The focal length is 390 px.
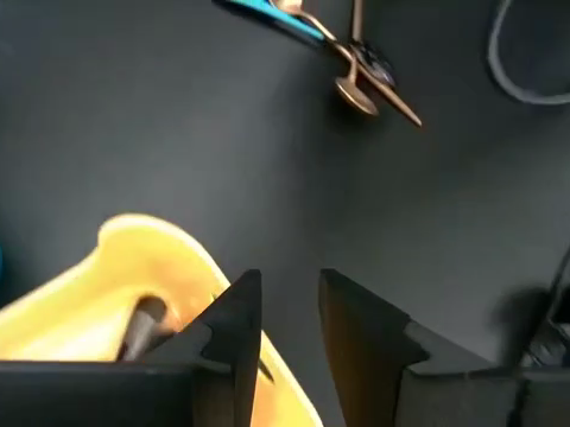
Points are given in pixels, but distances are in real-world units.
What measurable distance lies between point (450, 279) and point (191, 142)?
21.5 cm

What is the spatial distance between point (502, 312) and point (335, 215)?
0.500 feet

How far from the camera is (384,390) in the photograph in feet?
0.216

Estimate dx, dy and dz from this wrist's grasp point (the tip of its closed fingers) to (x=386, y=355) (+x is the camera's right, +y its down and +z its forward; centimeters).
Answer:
(1.6, 0.3, -4.5)

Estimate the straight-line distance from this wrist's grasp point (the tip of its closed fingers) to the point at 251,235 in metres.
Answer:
0.147

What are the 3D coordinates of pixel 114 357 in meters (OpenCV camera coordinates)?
(-0.094, 0.079, 0.202)

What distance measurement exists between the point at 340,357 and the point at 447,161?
282 mm

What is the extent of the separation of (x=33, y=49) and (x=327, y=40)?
219mm

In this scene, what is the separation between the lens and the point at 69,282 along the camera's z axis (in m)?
0.178

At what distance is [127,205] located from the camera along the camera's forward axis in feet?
0.761

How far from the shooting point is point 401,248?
0.292m

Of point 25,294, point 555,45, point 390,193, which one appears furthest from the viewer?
point 555,45

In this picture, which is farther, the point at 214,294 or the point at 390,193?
the point at 390,193

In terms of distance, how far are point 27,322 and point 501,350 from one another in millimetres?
315

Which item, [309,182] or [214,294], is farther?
[309,182]

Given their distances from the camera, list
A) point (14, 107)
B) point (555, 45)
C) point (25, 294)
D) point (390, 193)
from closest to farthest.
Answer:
point (25, 294) < point (14, 107) < point (390, 193) < point (555, 45)

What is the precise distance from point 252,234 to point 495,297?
0.198m

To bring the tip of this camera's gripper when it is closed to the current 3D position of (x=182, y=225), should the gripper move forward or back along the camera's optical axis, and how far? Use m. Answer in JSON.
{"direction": "forward", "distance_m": 0.131}

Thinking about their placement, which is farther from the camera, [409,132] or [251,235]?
[409,132]

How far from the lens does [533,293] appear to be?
32.2 cm

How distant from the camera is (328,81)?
31.3cm

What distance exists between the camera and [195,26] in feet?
0.936

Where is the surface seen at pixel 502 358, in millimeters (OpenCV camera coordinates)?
(160, 107, 295)

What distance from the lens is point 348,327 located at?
81mm

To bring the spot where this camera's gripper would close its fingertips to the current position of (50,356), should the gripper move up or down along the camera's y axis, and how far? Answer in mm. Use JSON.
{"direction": "down", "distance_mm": 56}

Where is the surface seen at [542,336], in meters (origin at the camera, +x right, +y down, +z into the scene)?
(0.192, 0.092, 0.303)

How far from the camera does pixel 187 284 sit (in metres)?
0.190
